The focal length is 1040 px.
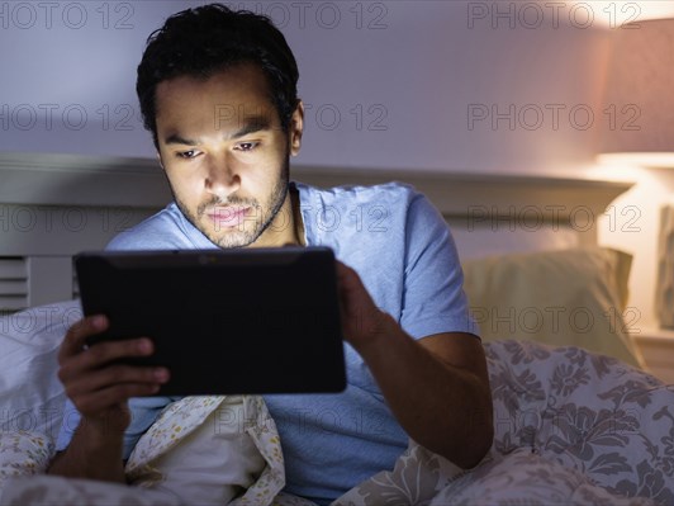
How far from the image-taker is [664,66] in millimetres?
2257

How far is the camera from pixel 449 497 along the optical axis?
1119 millimetres

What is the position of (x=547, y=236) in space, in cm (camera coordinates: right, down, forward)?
(45, -4, 223)

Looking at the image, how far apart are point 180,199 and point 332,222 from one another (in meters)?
0.21

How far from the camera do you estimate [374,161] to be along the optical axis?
2.10 m

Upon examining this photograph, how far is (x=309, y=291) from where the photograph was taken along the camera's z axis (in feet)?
3.20

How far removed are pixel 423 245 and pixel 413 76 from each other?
0.86 metres

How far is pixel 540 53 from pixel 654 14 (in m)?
0.36

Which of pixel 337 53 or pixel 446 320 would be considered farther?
pixel 337 53

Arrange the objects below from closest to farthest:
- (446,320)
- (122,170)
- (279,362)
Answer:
(279,362) → (446,320) → (122,170)

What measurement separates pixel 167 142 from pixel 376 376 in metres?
0.45

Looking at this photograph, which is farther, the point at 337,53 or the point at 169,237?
the point at 337,53

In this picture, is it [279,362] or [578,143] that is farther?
[578,143]

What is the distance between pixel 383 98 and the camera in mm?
2107

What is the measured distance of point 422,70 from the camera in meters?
2.16

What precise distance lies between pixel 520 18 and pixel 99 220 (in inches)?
42.5

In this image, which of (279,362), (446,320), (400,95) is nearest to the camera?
(279,362)

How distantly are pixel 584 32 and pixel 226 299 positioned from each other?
5.54ft

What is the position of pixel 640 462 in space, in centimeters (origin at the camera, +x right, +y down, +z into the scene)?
(38, 26, 129)

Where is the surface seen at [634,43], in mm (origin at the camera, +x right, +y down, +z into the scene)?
(658, -463, 2308)

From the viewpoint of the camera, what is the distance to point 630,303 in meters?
2.59

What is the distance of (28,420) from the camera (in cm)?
141

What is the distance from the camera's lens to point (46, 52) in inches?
69.5
